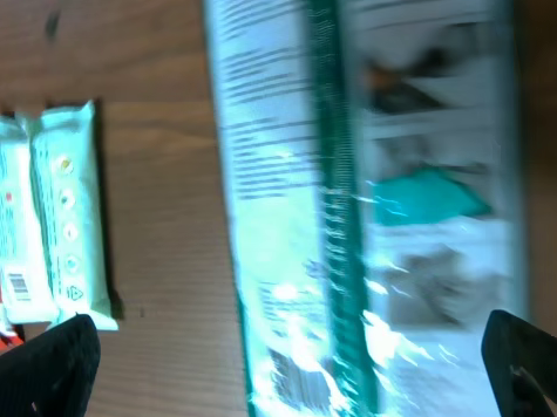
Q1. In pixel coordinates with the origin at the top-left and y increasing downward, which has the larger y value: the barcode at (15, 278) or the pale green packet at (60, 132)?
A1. The barcode

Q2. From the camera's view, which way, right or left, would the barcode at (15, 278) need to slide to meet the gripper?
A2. Right

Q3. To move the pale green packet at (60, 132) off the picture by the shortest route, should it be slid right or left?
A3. Left

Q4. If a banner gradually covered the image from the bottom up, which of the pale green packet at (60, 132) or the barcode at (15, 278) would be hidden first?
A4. The barcode

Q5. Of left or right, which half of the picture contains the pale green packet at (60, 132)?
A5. Left

